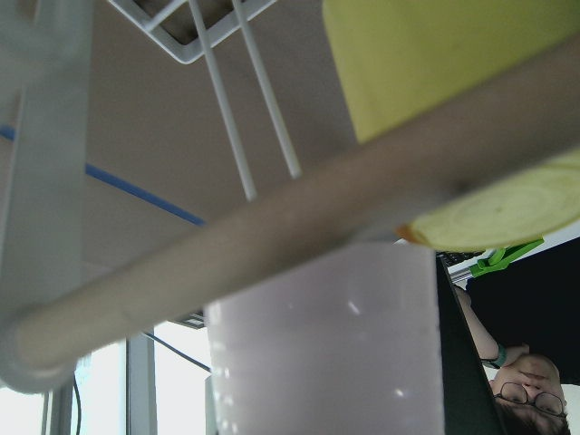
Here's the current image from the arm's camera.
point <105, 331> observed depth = 7.6 cm.
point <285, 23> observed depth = 22.4 cm.
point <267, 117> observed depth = 28.2 cm.
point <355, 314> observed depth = 8.3 cm.
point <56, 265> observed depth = 10.2 cm.
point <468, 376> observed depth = 40.6 cm.
